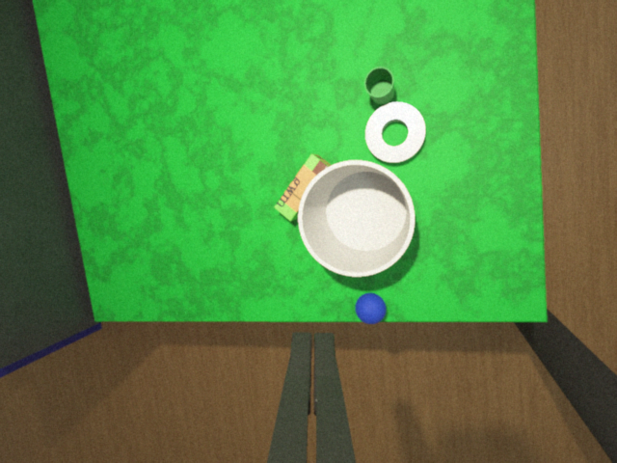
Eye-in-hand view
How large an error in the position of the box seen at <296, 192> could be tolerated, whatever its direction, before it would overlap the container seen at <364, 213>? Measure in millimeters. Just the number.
7
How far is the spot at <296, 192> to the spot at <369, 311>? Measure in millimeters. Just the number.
174
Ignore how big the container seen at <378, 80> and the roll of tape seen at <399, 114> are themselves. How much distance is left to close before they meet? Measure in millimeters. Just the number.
4
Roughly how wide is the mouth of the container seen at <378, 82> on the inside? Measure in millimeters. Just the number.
29
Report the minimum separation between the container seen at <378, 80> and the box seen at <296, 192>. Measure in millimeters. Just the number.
92
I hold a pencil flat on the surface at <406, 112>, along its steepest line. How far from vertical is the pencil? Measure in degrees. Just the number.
90
